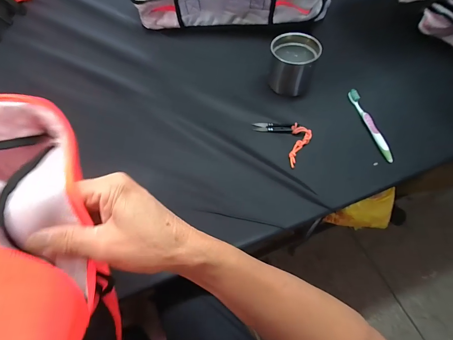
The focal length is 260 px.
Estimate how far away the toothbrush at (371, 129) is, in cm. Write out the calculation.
Edge pixels: (350, 90), (392, 162)
Physical size across the line of sight ≈ 17.3 cm
Size in pixels = sqrt((392 - 350)^2 + (162 - 90)^2) = 83 px
Distance from the camera = focal length * physical size / size in pixels = 260 * 17.3 / 83 = 54.2 cm
